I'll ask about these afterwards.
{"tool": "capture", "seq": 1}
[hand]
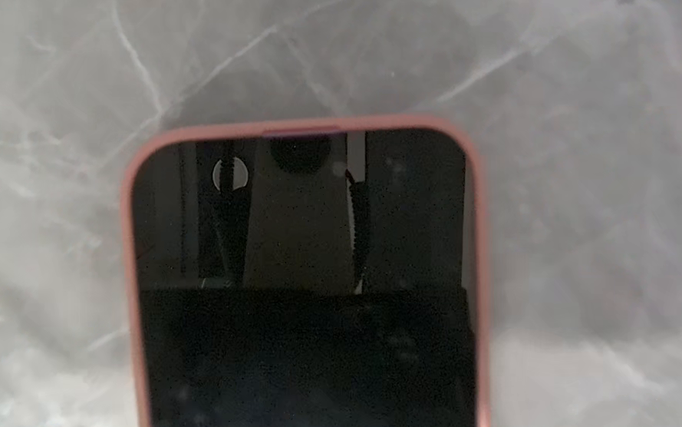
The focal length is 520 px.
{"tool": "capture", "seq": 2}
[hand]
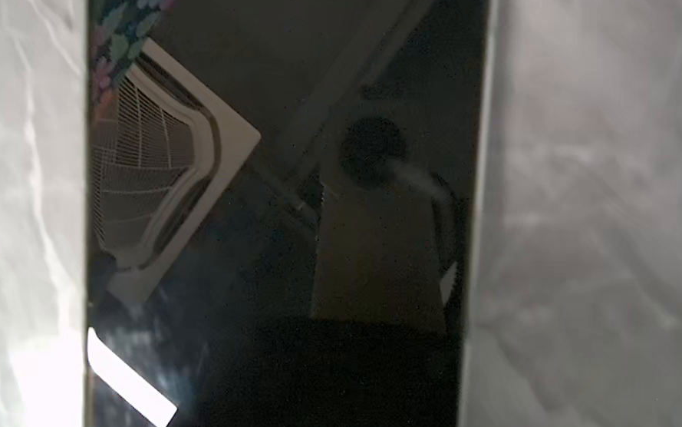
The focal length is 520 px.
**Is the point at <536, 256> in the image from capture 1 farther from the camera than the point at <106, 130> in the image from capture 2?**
Yes.

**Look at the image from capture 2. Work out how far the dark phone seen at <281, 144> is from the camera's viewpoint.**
Around 9.5 cm.

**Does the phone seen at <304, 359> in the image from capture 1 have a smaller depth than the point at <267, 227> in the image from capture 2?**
No.

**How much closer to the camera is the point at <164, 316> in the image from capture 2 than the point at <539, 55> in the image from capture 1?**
2.1 cm.

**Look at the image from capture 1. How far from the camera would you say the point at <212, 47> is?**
Around 11.1 cm.

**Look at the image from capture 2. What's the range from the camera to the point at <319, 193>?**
Around 9.4 cm.

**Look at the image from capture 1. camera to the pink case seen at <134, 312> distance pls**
Around 11.4 cm.

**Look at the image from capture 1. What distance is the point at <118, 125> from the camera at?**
Around 11.0 cm.

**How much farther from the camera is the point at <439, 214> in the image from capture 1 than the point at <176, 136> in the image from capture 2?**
2.3 cm.

